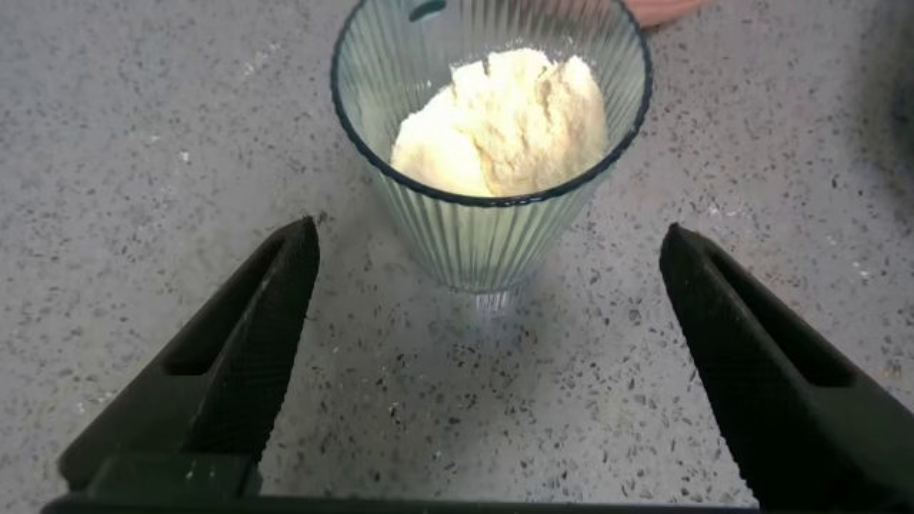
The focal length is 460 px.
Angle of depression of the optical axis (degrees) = 71
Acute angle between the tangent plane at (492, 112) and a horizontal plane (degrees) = 27
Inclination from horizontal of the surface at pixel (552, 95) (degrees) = 48
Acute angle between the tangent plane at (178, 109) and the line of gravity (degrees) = 90
